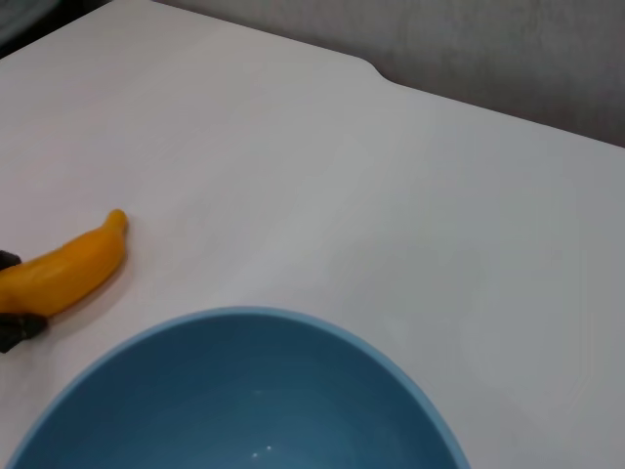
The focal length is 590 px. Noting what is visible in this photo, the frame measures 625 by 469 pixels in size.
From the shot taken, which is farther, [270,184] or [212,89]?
[212,89]

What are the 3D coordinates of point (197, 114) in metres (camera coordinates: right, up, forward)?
(-0.117, 0.117, 0.571)

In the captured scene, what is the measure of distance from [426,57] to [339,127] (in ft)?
0.39

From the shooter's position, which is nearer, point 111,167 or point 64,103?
point 111,167

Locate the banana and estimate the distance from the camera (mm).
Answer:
[73, 270], 384 mm

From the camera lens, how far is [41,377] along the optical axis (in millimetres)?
364

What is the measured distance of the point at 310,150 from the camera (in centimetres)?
50.8

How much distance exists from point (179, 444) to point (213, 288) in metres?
0.13

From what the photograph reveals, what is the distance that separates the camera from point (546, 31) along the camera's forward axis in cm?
47.3

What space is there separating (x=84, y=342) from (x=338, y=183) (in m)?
0.22

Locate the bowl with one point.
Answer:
(253,391)

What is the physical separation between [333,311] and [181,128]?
0.27m

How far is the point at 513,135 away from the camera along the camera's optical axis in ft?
1.61

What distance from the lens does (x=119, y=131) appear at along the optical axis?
56.4cm

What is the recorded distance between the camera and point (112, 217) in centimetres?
44.6

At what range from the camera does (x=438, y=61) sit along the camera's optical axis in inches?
22.15

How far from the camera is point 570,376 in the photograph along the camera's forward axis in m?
0.33

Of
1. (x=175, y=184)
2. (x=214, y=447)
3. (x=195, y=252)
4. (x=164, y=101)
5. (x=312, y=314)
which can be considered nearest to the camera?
(x=214, y=447)

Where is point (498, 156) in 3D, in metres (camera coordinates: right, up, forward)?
(0.142, 0.063, 0.472)
